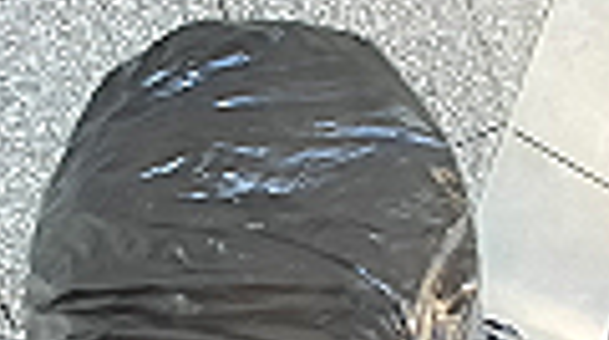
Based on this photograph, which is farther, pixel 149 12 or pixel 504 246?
pixel 504 246

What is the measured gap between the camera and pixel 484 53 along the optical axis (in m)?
1.15

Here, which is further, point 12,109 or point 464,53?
point 464,53

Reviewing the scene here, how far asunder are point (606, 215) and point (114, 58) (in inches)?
51.16

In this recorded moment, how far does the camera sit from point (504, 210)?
1167 millimetres

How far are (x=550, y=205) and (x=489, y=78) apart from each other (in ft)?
1.23

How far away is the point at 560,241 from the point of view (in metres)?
1.23

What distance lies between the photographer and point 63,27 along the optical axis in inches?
32.29

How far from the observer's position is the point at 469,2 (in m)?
1.13

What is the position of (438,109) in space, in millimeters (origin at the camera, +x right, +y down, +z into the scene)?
(304, -138, 1061)

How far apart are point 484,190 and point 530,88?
0.29 meters

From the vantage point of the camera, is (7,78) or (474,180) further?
(474,180)

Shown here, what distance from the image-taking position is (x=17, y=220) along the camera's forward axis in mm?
789

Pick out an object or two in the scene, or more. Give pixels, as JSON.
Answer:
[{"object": "black trash bag", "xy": [256, 200]}]

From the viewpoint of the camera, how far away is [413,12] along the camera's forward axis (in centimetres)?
107.7

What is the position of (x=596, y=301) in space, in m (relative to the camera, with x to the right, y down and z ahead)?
(0.792, 0.360, 1.268)

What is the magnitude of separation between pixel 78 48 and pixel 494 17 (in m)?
0.95

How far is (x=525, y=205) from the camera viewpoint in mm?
1189
